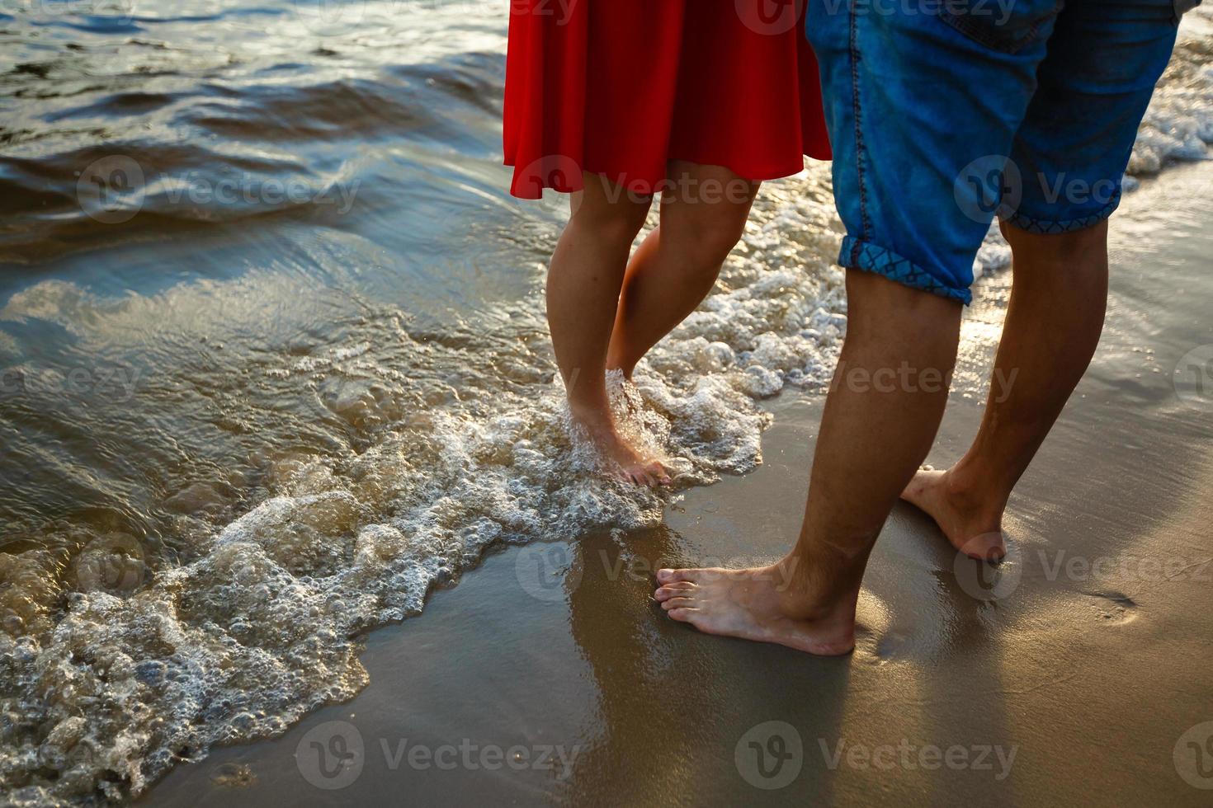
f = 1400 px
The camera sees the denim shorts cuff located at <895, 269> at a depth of 1.7 m.
